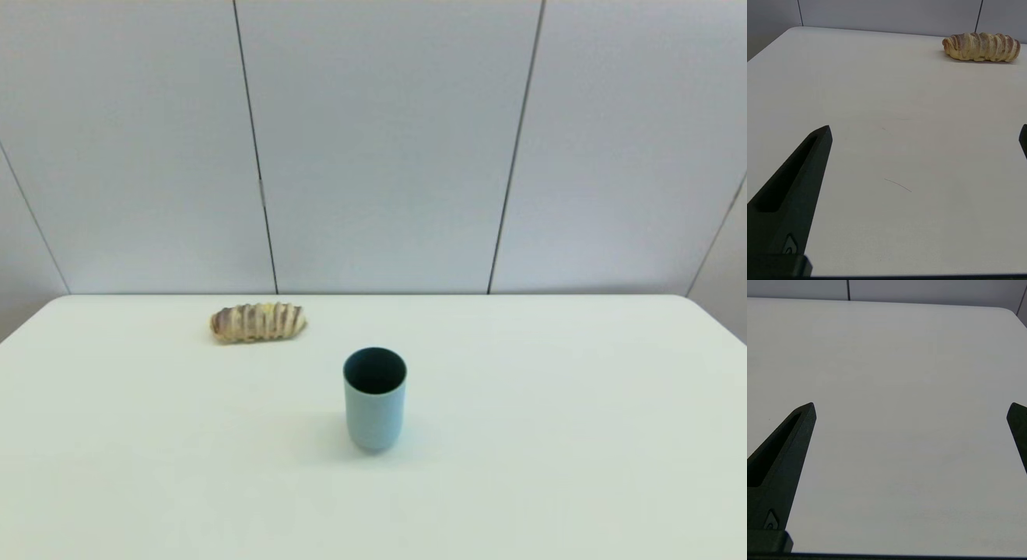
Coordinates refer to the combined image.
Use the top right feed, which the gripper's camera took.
the bread near (981, 47) length: 14.9 centimetres.
the bread near (981, 47) observed depth: 46.8 centimetres.
the bread near (981, 47) width, estimated: 5.4 centimetres.
